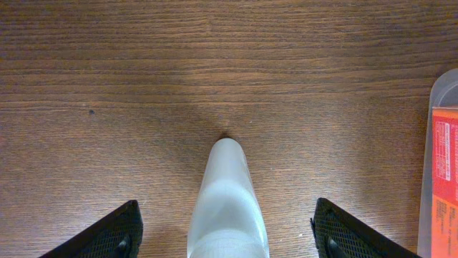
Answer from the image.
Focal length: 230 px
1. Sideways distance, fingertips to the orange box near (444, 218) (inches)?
right 6.2 in
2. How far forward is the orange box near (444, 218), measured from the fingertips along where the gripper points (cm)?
5.3 cm
